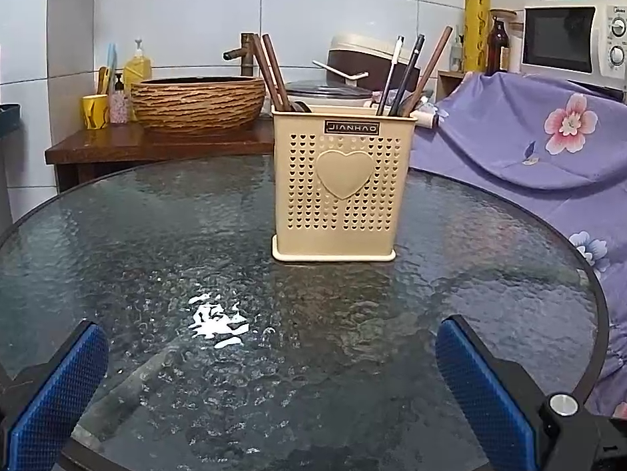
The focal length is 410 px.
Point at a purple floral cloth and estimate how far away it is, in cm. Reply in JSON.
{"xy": [607, 169], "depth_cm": 63.5}
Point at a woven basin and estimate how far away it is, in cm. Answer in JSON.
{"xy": [196, 101], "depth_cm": 97.5}
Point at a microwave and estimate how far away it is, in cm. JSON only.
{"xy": [580, 41], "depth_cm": 80.7}
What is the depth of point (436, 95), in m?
1.478
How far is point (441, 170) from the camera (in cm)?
94.9
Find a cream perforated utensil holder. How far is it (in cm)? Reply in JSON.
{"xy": [340, 185], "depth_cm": 39.8}
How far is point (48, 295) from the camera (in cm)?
34.5
